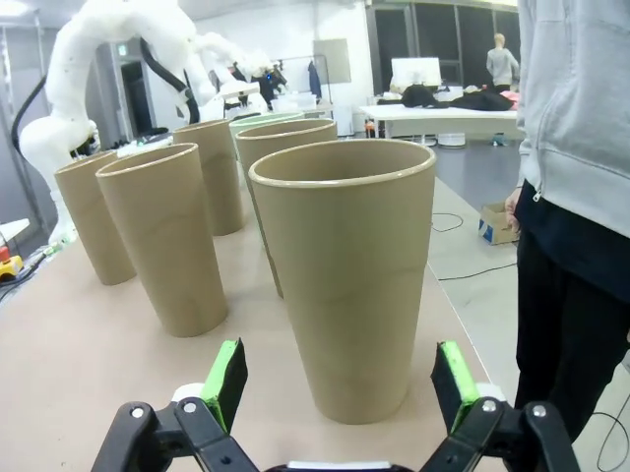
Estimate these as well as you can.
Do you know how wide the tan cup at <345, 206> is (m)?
0.073

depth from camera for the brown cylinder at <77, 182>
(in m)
0.338

